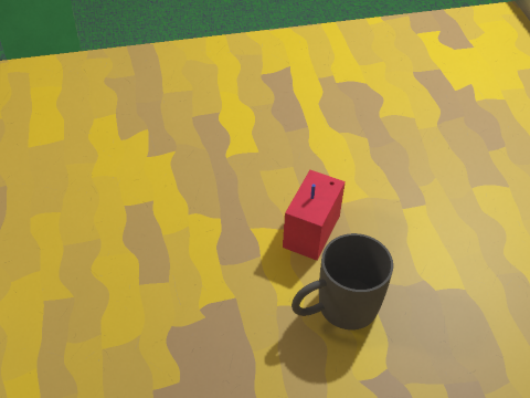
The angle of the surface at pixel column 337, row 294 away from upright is 1°.
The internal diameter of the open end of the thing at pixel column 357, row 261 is 8 centimetres.
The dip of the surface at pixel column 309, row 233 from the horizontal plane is 90°.
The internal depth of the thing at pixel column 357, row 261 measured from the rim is 9 centimetres.
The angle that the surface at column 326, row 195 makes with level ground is 0°.
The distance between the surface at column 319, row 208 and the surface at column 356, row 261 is 8 centimetres.
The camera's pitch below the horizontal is 49°.
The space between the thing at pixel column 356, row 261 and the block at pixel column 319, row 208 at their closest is 3 centimetres.
